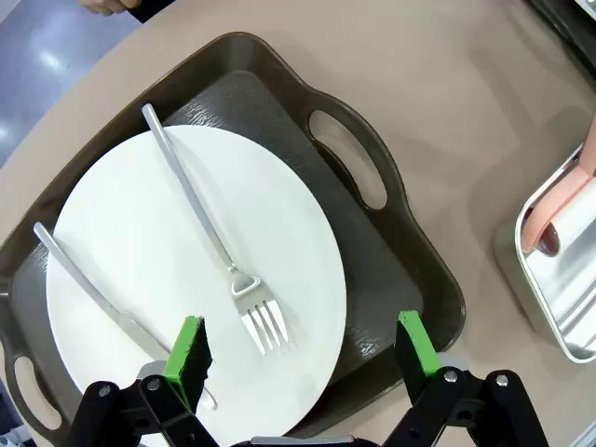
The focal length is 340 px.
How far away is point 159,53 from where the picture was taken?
27.8 cm

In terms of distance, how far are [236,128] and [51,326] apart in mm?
238

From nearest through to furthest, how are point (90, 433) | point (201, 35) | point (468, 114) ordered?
point (90, 433) < point (468, 114) < point (201, 35)

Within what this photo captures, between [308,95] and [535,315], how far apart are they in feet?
0.75

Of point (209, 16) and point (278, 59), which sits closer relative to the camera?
point (278, 59)

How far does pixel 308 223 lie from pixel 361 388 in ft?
0.39

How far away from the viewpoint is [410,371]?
0.11m

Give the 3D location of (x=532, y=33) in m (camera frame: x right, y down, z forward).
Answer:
(0.235, -0.196, 0.237)

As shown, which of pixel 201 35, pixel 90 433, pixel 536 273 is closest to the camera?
pixel 90 433

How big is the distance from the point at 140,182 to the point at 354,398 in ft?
0.73

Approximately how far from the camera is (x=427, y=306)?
0.22 m

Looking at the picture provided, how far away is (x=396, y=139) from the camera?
0.797 feet

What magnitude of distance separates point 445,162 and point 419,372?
18.2 cm

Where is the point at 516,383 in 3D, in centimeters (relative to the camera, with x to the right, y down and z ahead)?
(6.8, 4.8, 8.2)

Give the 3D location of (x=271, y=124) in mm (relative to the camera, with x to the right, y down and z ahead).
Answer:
(-20, -81, 254)

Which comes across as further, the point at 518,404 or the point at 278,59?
the point at 278,59

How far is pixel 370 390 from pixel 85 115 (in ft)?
1.16

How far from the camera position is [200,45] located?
0.896 ft

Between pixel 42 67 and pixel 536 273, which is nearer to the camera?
pixel 536 273

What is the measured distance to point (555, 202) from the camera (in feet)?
0.55

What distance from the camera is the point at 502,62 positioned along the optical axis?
0.24 meters

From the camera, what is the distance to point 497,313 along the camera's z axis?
0.22 meters

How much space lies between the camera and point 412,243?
21.5cm
